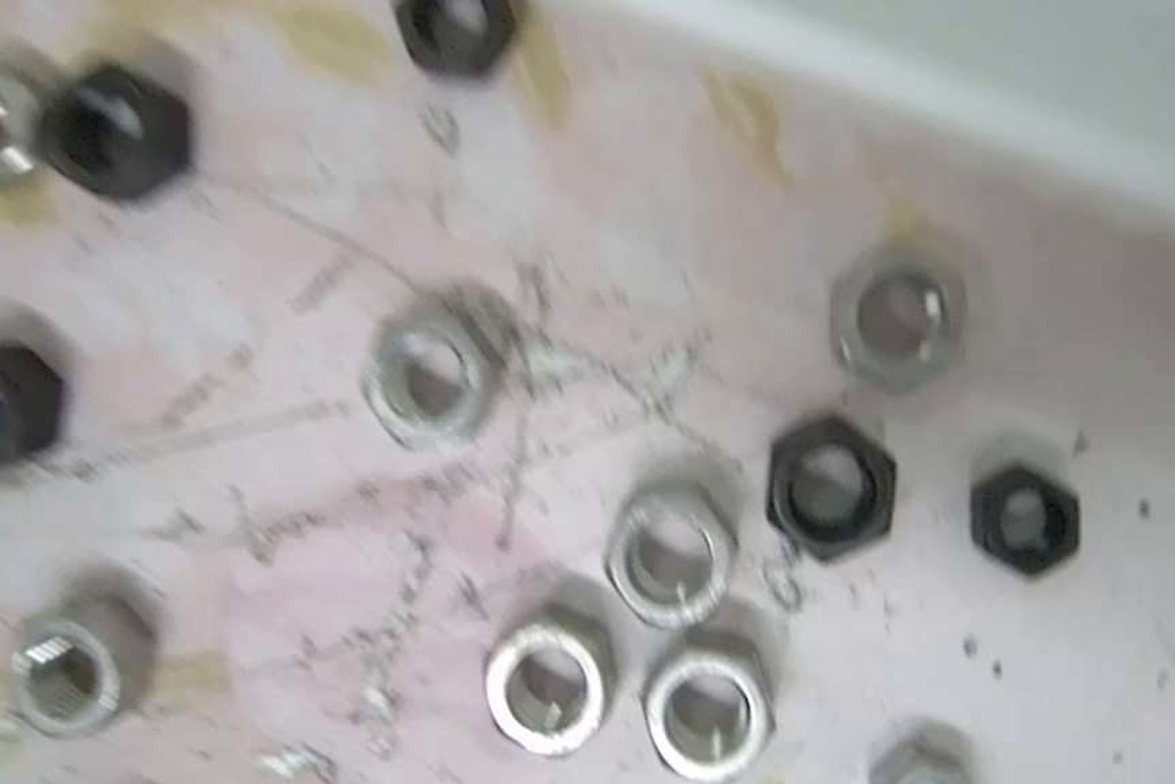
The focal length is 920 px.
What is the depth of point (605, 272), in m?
0.190
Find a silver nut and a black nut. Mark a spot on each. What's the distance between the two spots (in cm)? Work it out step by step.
Silver nut: pixel (897, 299), depth ≈ 18.5 cm
Black nut: pixel (833, 475), depth ≈ 18.6 cm
Offset across the image ≈ 3.5 cm
Depth offset = 18.6 - 18.5 = 0.1 cm
Straight-line distance = √(offset across the image² + depth offset²) = √(3.5² + 0.1²) = 3.5 cm
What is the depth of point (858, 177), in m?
0.185
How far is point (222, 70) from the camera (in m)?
0.195
